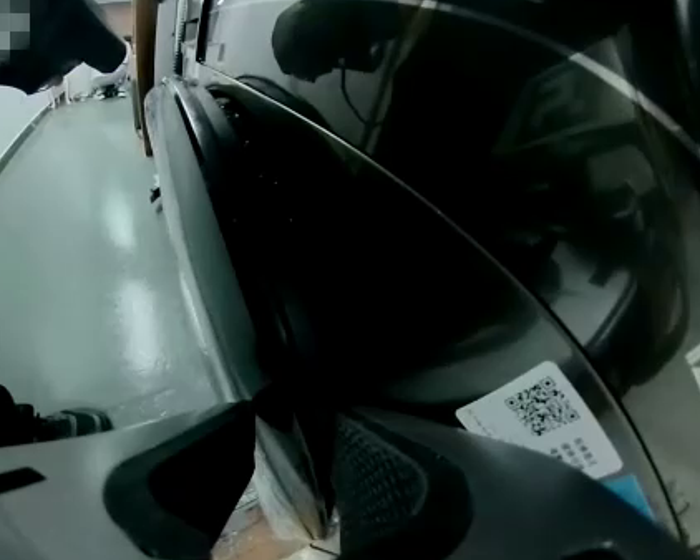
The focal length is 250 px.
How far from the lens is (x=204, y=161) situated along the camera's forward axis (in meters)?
0.086

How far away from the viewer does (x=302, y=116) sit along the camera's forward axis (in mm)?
98

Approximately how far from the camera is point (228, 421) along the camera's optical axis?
0.072 m

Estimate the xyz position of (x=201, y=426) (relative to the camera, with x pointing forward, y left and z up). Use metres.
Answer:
(0.062, 0.044, -0.047)

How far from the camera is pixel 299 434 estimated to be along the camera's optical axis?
85 millimetres

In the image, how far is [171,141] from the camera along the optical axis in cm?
8.8

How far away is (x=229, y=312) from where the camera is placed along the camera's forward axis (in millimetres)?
89

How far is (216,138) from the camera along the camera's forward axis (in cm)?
8.9

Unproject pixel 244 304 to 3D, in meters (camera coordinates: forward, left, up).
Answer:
(0.088, 0.039, -0.009)

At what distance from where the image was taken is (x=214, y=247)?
89 mm

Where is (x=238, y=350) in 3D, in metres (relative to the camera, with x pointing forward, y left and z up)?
(0.088, 0.043, -0.028)

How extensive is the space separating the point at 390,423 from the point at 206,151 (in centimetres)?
12.3

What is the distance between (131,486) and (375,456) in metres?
0.066

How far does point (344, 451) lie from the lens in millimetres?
83
